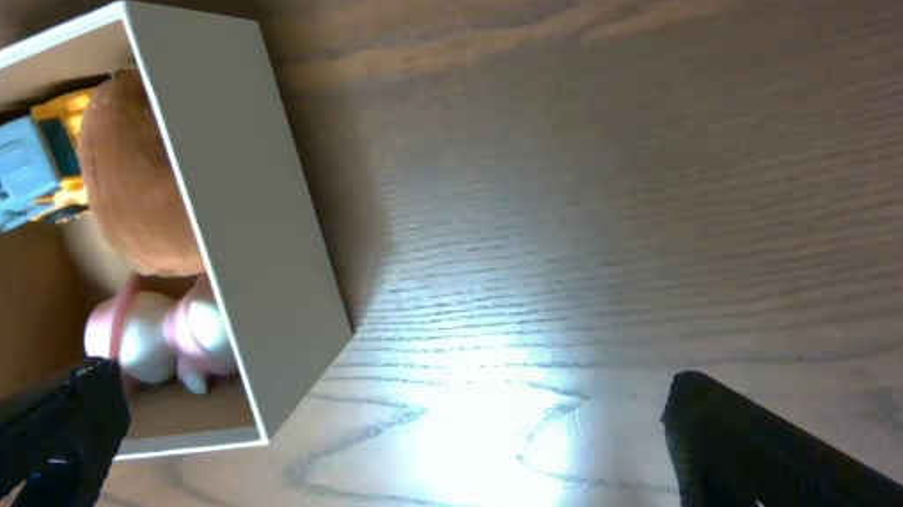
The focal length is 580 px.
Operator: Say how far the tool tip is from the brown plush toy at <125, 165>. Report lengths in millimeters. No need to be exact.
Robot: 202 millimeters
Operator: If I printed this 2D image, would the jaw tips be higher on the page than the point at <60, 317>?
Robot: no
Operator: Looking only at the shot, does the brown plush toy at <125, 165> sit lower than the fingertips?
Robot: no
